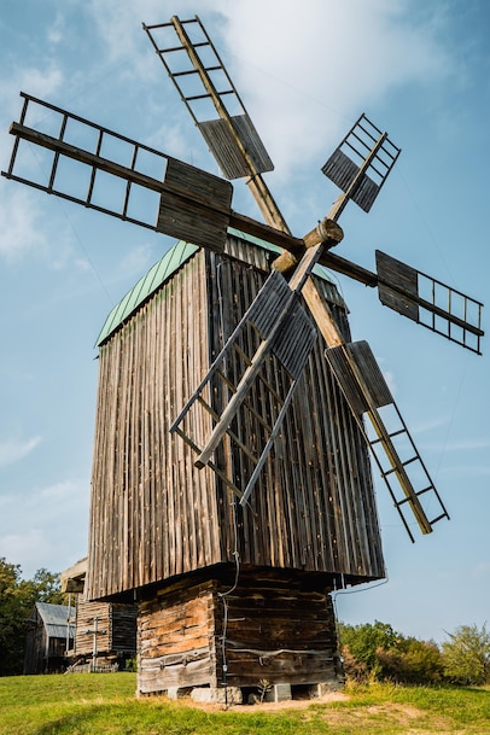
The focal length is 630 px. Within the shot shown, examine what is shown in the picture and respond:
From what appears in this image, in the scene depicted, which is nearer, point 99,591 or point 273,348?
point 273,348

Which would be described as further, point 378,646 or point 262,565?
point 378,646

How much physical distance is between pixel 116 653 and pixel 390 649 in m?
14.0

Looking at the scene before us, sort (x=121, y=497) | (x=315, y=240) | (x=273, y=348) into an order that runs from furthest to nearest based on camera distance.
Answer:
(x=121, y=497) > (x=315, y=240) > (x=273, y=348)

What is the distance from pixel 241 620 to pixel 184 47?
35.9 feet

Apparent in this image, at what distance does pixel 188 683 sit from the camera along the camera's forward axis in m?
11.0

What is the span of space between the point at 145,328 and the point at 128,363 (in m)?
0.96

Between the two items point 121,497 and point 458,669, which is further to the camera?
point 458,669

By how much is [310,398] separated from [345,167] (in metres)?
4.95

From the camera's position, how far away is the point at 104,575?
42.9 feet

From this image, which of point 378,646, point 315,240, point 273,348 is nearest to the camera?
point 273,348

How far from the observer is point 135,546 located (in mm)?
12228

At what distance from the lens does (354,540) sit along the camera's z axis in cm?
1258

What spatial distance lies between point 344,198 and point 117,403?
6.65 metres

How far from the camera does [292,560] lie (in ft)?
36.7

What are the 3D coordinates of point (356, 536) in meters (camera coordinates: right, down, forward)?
(2.25, 3.40, 12.67)

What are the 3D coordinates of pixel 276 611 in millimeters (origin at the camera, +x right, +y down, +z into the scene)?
(597, 4545, 11745)

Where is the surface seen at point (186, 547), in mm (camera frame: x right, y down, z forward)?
(-1009, 3100, 10867)

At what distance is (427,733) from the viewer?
831 centimetres

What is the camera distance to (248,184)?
40.2 ft

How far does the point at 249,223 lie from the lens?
32.6 feet

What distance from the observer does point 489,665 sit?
20726mm

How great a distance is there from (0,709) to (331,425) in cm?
898
